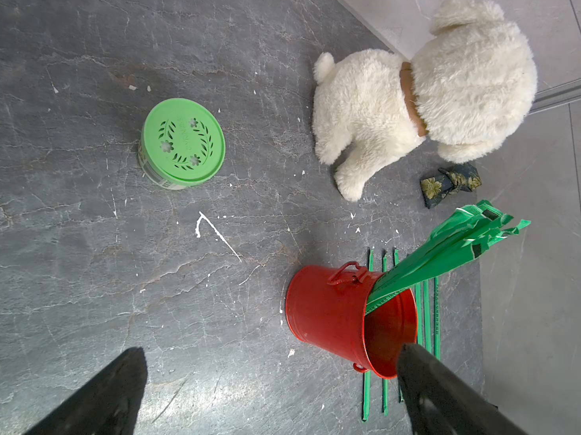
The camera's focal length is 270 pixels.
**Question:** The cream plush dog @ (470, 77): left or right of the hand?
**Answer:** To bring the tool in line with the cream plush dog @ (470, 77), nudge it right.

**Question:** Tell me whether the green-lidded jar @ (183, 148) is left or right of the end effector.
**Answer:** To line up with the green-lidded jar @ (183, 148), the gripper must shift left.

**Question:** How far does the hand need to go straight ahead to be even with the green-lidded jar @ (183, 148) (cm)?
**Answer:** The approach depth from the fingertips to the green-lidded jar @ (183, 148) is about 15.5 cm.

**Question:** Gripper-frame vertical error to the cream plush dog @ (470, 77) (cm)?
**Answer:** The gripper's vertical error to the cream plush dog @ (470, 77), expressed in its own frame, is 8.3 cm up.

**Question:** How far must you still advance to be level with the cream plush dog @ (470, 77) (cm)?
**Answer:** The gripper's remaining advance to be level with the cream plush dog @ (470, 77) is 22.1 cm.

